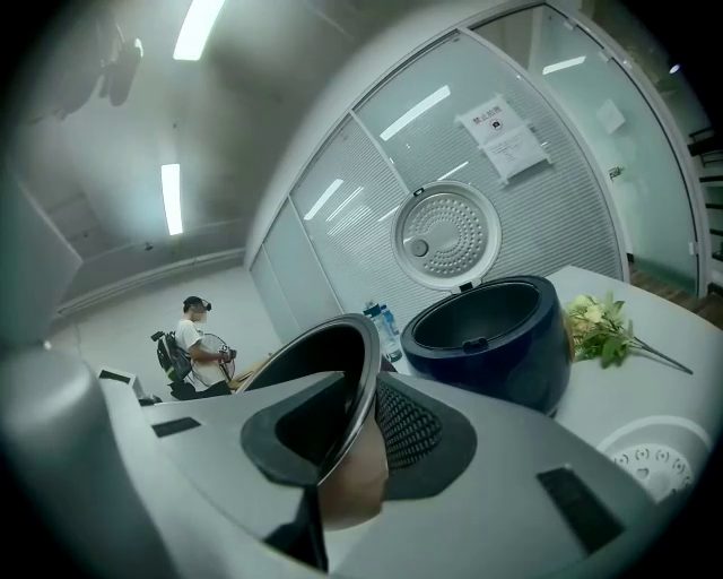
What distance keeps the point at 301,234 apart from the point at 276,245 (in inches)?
24.67

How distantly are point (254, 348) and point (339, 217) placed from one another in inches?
109.54

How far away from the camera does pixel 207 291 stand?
8.282ft

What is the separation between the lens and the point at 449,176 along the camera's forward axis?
826 mm

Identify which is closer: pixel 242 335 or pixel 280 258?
pixel 280 258

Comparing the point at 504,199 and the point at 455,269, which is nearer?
the point at 455,269

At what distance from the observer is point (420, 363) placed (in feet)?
0.700

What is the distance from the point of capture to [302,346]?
194 mm

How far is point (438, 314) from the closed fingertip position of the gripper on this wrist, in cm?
30.4

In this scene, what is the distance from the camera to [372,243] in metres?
1.277

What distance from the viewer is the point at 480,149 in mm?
665

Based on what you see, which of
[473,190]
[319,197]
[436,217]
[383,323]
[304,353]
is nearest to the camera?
[304,353]

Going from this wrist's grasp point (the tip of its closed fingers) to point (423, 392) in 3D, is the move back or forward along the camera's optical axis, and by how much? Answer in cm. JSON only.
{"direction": "back", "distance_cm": 3.3}

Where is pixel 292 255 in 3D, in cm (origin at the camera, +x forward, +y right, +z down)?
(197.1, -81.7, -41.0)

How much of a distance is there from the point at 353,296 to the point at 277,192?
1573mm

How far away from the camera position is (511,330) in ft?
0.472

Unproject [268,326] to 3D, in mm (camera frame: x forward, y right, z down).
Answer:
(3003, -1744, 721)

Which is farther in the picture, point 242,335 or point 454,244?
point 242,335

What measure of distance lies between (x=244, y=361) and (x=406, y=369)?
10.335 feet

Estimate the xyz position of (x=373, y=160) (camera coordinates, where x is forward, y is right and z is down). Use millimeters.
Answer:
(1050, 102, -925)

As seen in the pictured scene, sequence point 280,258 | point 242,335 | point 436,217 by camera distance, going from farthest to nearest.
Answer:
1. point 242,335
2. point 280,258
3. point 436,217

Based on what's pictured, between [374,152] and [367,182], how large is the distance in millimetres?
230

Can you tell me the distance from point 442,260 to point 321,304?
165.3cm

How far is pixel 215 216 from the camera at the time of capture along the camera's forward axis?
2343 millimetres

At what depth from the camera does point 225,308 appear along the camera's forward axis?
264.0 centimetres

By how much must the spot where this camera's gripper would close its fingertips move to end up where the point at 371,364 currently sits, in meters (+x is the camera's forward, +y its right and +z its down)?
(0.009, 0.016, 0.001)

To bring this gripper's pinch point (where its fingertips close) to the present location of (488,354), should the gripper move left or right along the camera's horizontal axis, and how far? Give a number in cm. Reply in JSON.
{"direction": "right", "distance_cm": 14.0}
